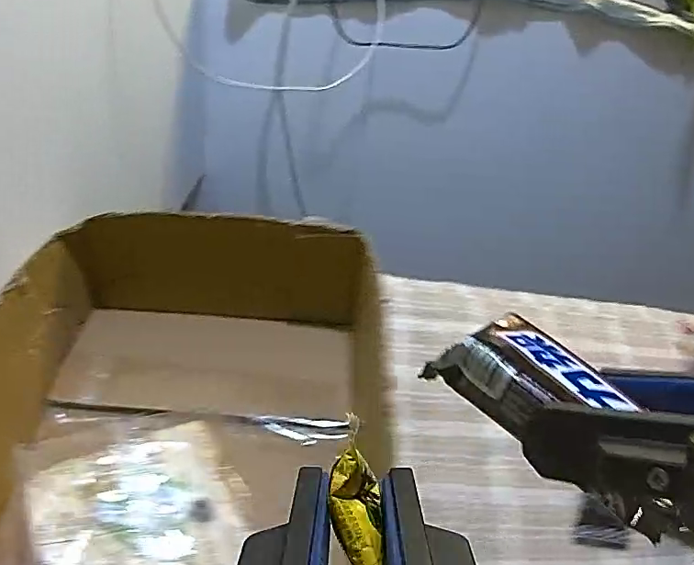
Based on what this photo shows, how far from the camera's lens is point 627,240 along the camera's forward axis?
0.798 meters

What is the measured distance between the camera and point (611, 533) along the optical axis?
22.0cm

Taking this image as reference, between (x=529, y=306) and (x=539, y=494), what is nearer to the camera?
(x=539, y=494)

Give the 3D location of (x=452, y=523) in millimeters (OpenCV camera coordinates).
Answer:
(45, 103, 224)

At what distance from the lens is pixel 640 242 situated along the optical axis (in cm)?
79.9

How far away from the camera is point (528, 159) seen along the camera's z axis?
74.1 centimetres

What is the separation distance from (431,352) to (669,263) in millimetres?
696

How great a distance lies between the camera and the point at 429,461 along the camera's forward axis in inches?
9.90

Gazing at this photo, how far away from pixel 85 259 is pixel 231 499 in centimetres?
17.5

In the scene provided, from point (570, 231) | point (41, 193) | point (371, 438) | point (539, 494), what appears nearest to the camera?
point (371, 438)

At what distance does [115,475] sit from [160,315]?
0.147 m

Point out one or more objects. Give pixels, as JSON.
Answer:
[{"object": "clear-wrapped pack", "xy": [147, 491]}]

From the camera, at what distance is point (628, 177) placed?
0.743 metres

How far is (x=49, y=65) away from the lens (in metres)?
0.318

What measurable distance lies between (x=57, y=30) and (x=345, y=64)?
42.6 centimetres

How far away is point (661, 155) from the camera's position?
0.717 meters

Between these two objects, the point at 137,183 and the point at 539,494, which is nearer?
the point at 539,494

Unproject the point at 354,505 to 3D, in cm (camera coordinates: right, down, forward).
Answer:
(0.2, 4.6, 10.9)
